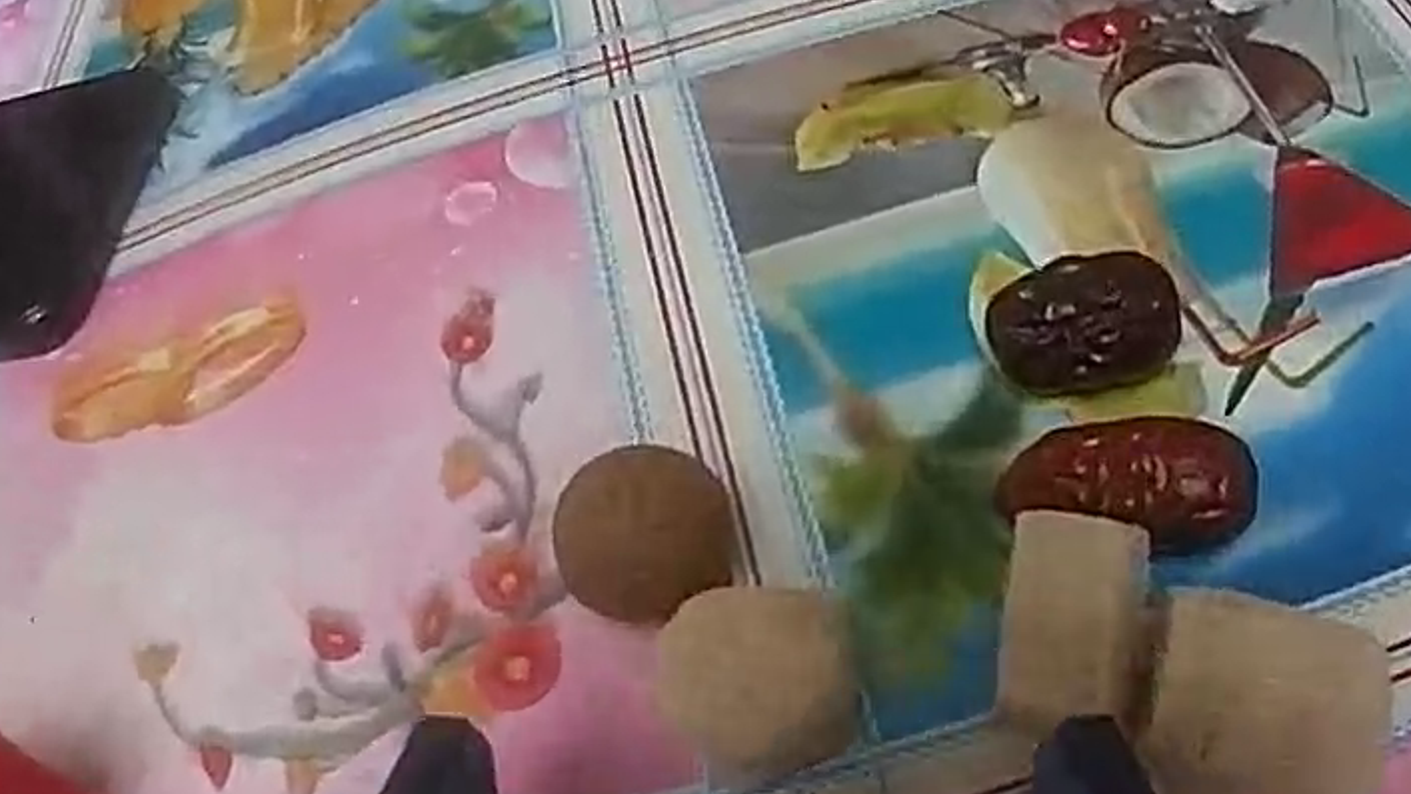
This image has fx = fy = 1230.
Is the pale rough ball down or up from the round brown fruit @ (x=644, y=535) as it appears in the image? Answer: down
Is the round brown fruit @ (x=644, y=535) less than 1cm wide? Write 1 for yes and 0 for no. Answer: 0
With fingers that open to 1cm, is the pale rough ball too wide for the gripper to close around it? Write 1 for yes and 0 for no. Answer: 1
